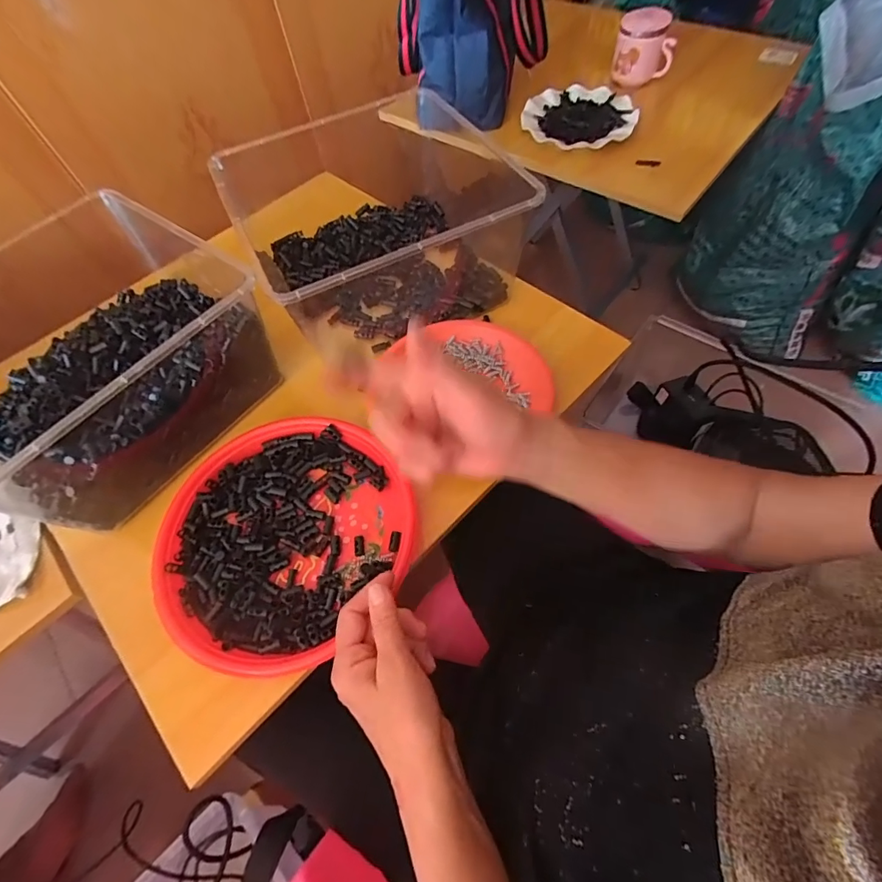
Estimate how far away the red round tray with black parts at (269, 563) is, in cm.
43.6
